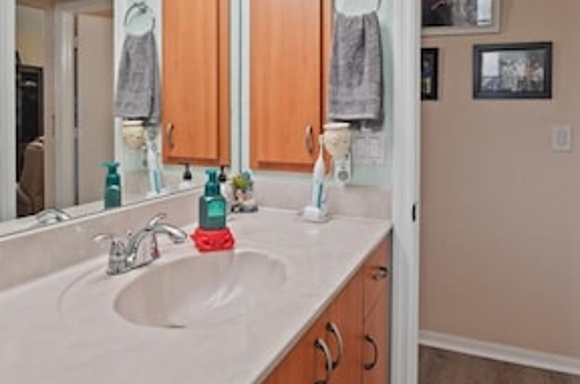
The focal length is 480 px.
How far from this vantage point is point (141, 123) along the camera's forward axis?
1.42 metres

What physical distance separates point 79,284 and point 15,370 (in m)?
0.34

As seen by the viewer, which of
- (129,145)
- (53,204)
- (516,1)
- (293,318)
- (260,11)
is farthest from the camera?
(516,1)

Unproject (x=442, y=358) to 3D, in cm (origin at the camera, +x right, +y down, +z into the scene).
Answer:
(75, 80, 255)

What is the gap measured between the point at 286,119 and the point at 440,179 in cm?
120

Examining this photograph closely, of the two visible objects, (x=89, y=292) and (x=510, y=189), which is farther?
(x=510, y=189)

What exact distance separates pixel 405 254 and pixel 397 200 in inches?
6.8

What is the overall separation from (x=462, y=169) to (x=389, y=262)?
114 centimetres

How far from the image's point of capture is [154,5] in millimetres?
1389

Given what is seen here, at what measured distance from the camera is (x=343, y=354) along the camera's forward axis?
110 cm

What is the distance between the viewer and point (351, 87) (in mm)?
1490

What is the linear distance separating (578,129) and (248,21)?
1626 millimetres

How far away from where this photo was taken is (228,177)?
1724 millimetres

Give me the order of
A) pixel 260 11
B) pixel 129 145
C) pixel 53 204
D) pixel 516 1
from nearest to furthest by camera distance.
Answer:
pixel 53 204 < pixel 129 145 < pixel 260 11 < pixel 516 1

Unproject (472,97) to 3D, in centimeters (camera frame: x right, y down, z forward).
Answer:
(92, -49, 241)

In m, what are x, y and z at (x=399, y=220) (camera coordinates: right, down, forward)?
(0.34, 0.08, 1.55)

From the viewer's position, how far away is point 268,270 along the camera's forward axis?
123cm

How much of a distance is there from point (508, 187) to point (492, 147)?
0.69 feet

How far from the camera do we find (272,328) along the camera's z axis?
0.80m

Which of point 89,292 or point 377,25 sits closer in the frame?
point 89,292

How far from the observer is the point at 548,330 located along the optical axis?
7.96 ft

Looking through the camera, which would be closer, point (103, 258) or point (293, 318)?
point (293, 318)

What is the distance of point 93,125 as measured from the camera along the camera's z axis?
1.19 meters
